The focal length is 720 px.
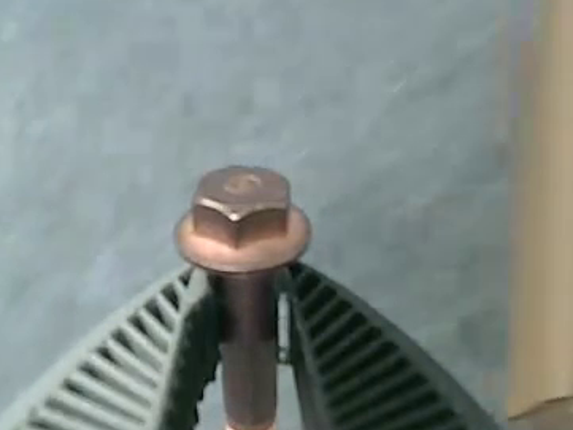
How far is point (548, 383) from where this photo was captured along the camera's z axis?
0.165m

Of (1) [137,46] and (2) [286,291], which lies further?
(1) [137,46]

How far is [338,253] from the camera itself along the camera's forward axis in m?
0.213

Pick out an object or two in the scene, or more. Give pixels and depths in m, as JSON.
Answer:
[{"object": "bolt", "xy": [249, 368], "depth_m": 0.120}]

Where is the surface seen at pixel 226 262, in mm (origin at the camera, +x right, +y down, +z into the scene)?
(-9, 7, 105)

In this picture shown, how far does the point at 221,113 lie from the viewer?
23.2cm

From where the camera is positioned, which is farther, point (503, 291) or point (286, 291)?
point (503, 291)

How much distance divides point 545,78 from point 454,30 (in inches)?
1.88

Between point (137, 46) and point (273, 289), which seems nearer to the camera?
point (273, 289)

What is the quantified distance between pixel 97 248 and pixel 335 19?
0.371ft

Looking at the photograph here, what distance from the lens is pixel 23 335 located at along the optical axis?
0.200m

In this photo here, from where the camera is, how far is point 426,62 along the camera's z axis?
24.3 cm

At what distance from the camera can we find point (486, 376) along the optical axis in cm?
19.9

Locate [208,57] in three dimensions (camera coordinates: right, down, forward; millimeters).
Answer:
(-26, -53, 240)

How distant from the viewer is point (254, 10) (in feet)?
0.817

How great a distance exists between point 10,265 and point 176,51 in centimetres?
8.8

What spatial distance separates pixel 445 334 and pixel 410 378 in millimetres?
115

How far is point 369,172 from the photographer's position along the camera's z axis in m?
0.225
